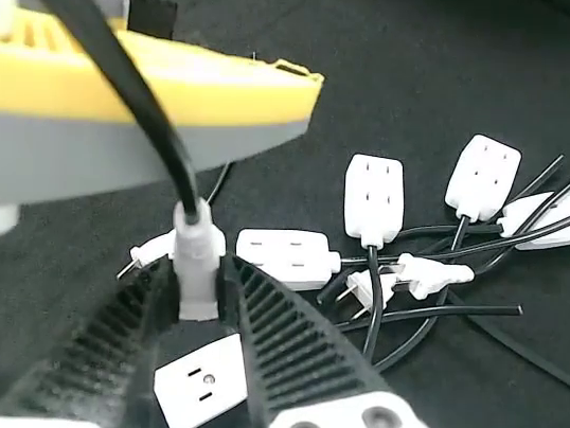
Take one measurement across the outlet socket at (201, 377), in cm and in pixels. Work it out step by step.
Physical size ≈ 3.0 cm
Endpoints: (189, 352), (220, 414)
Size in the image = √((220 − 189)² + (414 − 352)²) = 69 px
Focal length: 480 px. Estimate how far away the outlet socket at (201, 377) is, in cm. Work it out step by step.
Distance from the camera = focal length × physical size ÷ size in the image = 480 × 3.0 ÷ 69 = 20.9 cm
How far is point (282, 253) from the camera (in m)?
0.25
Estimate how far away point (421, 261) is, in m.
0.25
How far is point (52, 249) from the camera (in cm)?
26.5
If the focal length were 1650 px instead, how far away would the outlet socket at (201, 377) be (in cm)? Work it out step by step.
Distance from the camera = focal length × physical size ÷ size in the image = 1650 × 3.0 ÷ 69 = 71.7 cm
